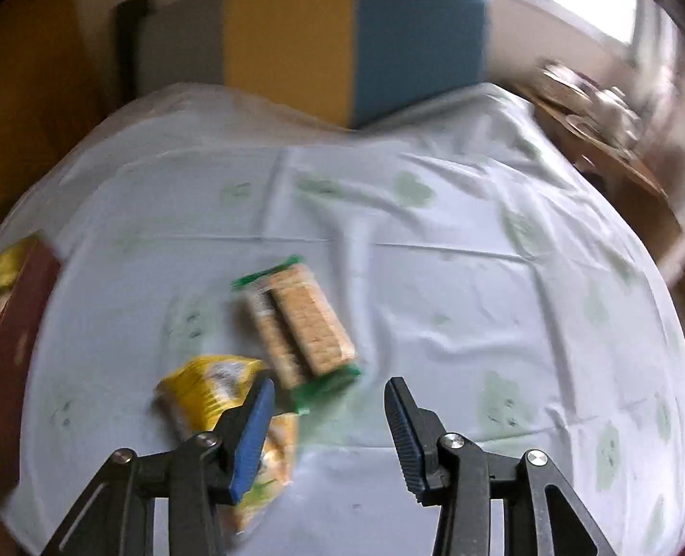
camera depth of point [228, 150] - 35.5 cm.
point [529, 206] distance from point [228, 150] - 39.5 cm.
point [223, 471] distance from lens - 5.8 cm.
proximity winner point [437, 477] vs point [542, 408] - Point [437, 477].
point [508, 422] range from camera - 16.4 cm.
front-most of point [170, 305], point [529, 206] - Point [170, 305].
